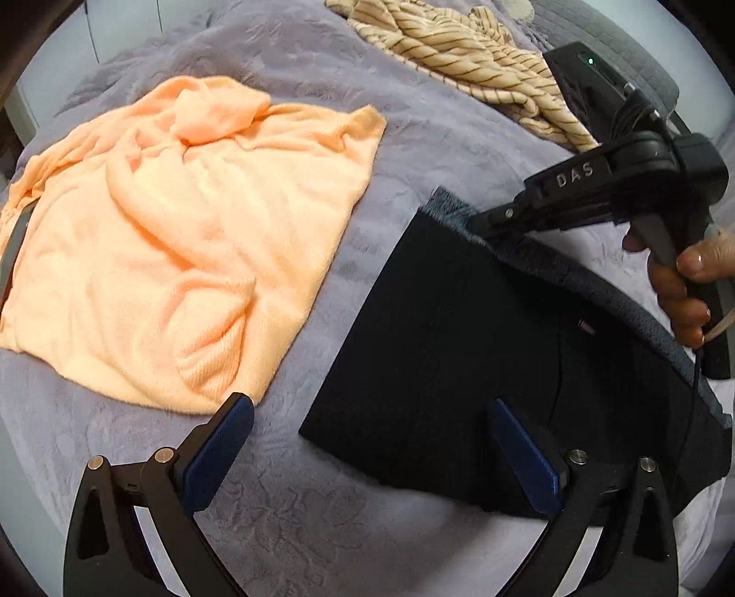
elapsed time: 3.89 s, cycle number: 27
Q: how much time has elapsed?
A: 3.89 seconds have elapsed.
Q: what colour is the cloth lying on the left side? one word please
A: orange
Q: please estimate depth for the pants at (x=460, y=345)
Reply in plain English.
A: Around 12.5 cm.
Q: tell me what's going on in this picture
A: a few pieces of clothing are spread out on a soft, plush blanket. someone on the right is holding a gripper device marked "das" against the edge of a dark garment. the jaws of another gripper stick up from the bottom of the view.
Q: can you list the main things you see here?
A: clothes, a plush blanket, gripper devices, a hand
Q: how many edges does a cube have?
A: a cube has 12 edges.
